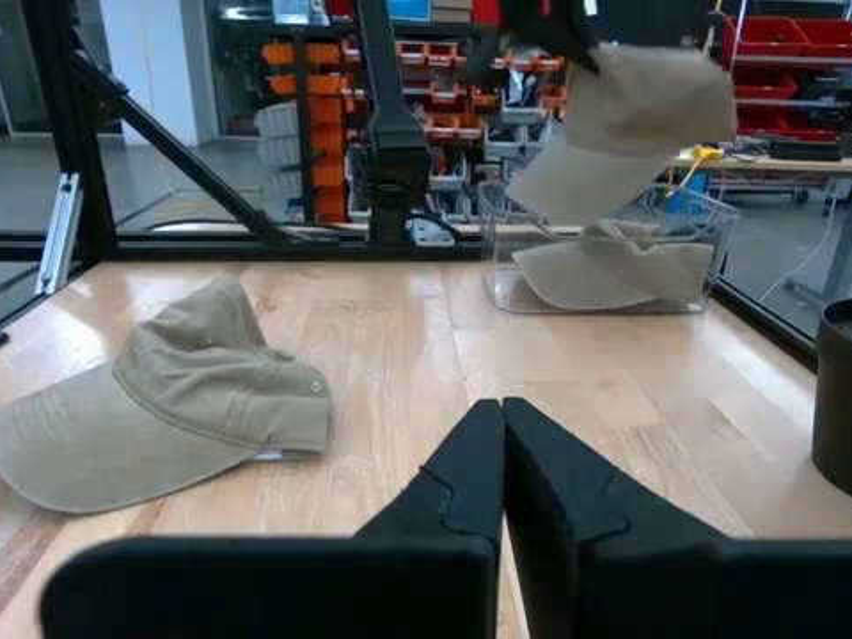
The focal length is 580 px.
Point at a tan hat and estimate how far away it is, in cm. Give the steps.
Location: (654, 107)
Edges: (577, 66), (648, 183)
Apparent span = √((648 - 577)² + (183 - 66)²) = 137 px
Real span ≈ 12.4 cm
Distance = focal length × real span / apparent span = 580 × 12.4 / 137 = 52.5 cm
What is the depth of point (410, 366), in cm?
48.1
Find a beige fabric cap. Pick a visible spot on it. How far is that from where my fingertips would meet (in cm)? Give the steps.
Where the fingertips would meet: pixel (499, 422), depth ≈ 10.9 cm
Beige fabric cap: pixel (609, 272), depth ≈ 57.4 cm
Forward = object depth - fingertip depth = 57.4 - 10.9 = 46.5 cm
Right of the fingertips ≈ 15.5 cm
Down from the fingertips ≈ -6.9 cm
Distance = √(forward² + right² + down²) = √(46.5² + 15.5² + (-6.9)²) = 49.5 cm
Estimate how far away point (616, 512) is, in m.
0.06
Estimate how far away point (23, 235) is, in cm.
72.4
